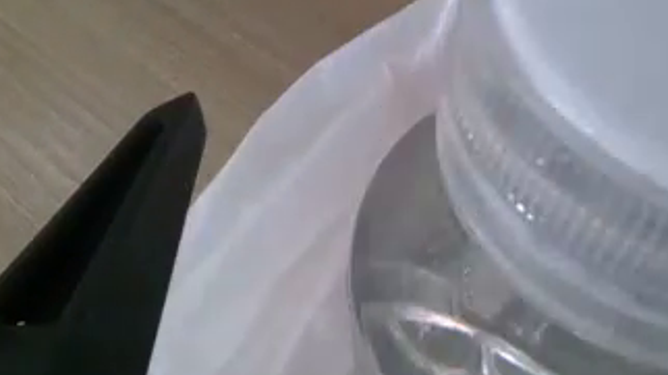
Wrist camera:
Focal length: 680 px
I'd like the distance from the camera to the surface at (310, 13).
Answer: ~259 millimetres.
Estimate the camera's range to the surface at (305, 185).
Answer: ~218 millimetres.
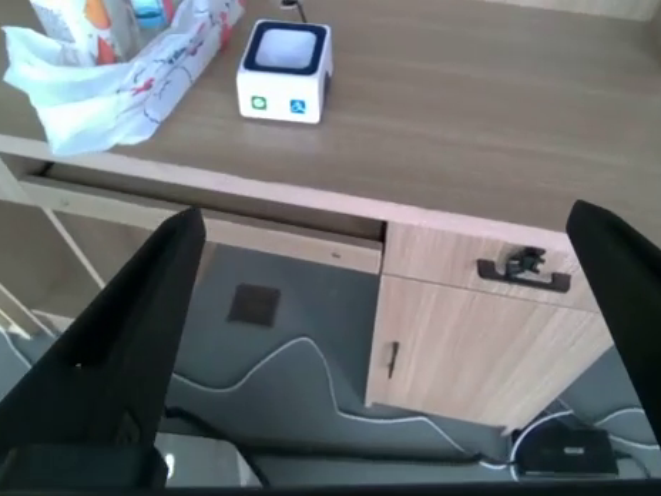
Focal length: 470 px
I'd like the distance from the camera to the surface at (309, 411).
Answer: ~974 millimetres.
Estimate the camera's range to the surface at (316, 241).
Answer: ~508 millimetres.
